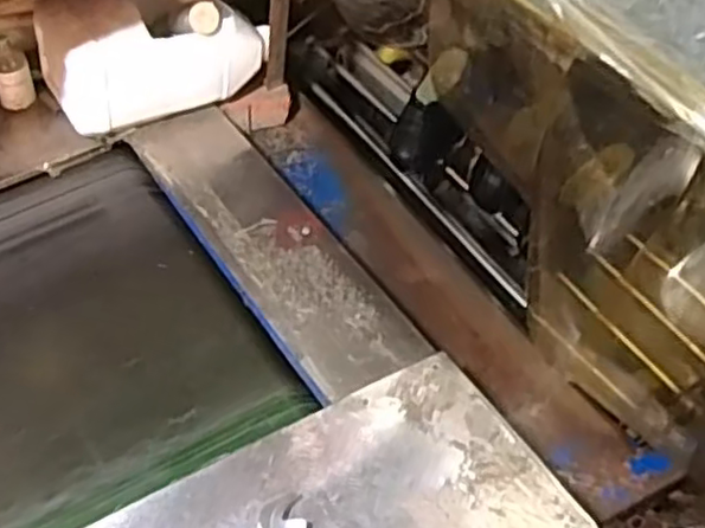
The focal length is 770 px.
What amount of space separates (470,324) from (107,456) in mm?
445

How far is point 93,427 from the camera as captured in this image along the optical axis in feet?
2.424

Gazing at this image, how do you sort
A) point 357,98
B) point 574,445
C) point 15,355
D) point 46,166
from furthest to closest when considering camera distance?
point 357,98 → point 46,166 → point 574,445 → point 15,355

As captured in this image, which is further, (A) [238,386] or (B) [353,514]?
(A) [238,386]

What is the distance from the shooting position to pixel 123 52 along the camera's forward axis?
0.918 m

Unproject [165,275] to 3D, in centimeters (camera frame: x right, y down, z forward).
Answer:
(-21.4, 1.2, 86.1)

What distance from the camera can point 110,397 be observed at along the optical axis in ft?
2.484

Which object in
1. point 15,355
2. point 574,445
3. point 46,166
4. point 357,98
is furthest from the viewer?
point 357,98

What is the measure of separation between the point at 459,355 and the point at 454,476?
206 millimetres

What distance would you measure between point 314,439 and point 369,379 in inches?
3.64

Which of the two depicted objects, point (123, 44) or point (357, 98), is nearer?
point (123, 44)

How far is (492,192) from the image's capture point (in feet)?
3.502

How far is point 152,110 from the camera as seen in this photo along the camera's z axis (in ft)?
3.246

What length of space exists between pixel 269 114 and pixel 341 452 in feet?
1.773

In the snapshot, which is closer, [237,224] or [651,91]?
[651,91]

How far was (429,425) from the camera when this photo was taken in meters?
0.760

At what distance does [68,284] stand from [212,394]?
0.225 metres

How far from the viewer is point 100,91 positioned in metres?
0.925

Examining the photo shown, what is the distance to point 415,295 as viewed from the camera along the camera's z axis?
0.959m

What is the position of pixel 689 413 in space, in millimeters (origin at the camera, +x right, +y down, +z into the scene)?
(354, 167, 931)

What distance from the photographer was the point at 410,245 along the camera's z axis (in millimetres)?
1016

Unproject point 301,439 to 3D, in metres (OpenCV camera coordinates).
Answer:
(-0.050, 0.166, 0.725)

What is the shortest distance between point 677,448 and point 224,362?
1.499 ft
